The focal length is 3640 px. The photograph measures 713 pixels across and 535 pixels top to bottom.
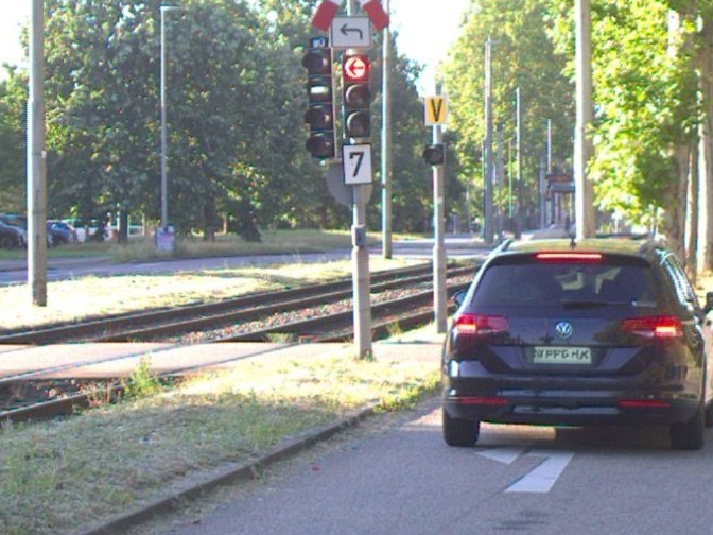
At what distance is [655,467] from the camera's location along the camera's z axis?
23348mm

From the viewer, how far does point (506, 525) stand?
1876 centimetres

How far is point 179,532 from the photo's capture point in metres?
18.2

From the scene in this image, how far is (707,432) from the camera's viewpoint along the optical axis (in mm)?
24672

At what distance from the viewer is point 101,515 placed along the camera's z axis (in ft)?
57.6

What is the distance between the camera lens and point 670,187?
197 ft

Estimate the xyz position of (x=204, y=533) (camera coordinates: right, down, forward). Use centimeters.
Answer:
(-76, 132, 1824)

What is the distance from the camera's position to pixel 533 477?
73.8 feet

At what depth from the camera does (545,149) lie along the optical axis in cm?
4778

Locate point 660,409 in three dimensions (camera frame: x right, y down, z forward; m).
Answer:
(2.03, 0.94, 24.38)

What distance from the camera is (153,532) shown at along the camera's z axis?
1778cm

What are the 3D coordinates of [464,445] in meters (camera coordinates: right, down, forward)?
(0.75, 1.23, 25.29)
